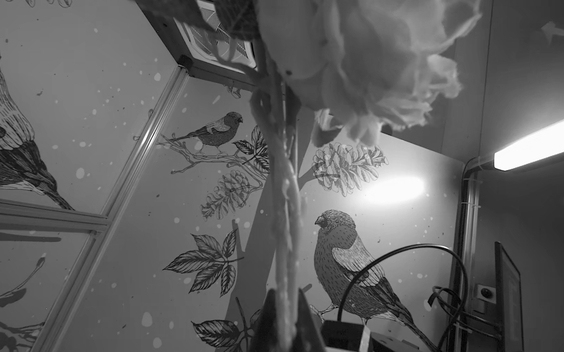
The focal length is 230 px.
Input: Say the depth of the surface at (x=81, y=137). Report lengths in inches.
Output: 23
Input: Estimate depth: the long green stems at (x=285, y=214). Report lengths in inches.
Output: 3
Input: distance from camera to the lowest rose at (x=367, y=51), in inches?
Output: 2
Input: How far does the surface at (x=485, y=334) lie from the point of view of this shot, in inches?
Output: 23
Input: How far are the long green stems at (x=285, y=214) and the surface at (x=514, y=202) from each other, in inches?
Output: 36
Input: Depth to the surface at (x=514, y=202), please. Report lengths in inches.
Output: 27
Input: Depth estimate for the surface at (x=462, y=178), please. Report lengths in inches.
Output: 29
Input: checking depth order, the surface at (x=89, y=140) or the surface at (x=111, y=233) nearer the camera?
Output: surface at (x=89, y=140)
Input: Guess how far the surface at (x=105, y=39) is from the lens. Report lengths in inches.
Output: 22
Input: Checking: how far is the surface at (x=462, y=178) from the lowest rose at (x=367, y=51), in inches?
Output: 34
